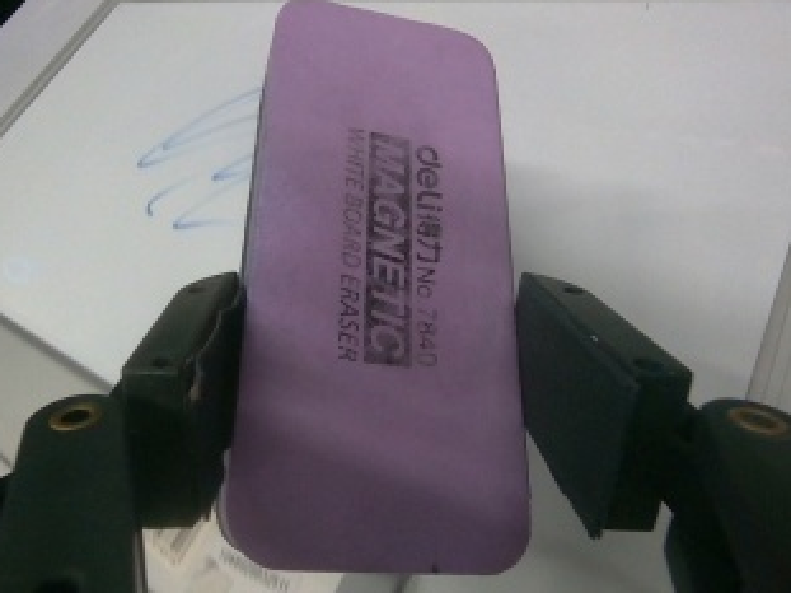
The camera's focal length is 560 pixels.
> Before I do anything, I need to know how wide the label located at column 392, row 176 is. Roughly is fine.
2 cm.
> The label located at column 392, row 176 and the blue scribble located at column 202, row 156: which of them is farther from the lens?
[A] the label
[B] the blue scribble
B
